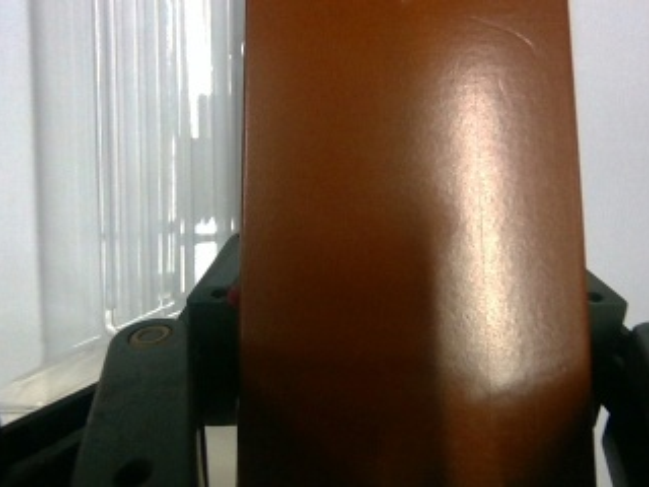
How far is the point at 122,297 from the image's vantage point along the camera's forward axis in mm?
207

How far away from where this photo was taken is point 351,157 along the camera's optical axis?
68 millimetres

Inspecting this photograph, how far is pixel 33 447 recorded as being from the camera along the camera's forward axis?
0.068 meters

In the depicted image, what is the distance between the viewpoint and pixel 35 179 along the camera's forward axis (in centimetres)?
20.8

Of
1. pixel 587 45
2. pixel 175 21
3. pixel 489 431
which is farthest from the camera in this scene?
pixel 175 21

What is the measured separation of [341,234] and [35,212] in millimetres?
196

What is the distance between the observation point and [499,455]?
0.218 feet

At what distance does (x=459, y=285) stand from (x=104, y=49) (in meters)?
0.203

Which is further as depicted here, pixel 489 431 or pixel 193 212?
pixel 193 212

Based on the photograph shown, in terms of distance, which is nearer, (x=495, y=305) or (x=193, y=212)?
(x=495, y=305)

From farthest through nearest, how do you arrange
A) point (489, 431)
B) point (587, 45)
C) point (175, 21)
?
point (175, 21)
point (587, 45)
point (489, 431)

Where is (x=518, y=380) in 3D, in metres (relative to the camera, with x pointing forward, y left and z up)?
(0.067, -0.030, -0.021)

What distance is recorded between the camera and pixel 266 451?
0.070 m

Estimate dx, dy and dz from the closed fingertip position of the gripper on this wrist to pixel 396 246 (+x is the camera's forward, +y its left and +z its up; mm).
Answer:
(-45, 4, 7)

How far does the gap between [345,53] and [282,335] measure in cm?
4.5

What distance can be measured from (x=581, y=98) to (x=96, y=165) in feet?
0.703

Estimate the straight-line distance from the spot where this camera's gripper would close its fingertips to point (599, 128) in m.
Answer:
0.132

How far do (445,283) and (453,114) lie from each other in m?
0.026

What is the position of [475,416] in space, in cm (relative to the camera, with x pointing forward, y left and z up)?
(6.7, -2.3, -2.7)

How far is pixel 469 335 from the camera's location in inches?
2.62

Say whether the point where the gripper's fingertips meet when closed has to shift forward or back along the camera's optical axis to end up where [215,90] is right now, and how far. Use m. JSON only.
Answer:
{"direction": "forward", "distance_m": 0.084}

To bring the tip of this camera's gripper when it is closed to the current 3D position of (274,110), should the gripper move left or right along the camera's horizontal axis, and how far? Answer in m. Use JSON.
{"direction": "left", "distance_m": 0.023}

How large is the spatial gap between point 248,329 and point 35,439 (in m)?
0.035

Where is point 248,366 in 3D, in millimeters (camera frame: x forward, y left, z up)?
(70, 12, -19)

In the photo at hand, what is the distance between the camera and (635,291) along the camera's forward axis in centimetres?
17.9

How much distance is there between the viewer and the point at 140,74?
20.0cm

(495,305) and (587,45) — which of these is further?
(587,45)
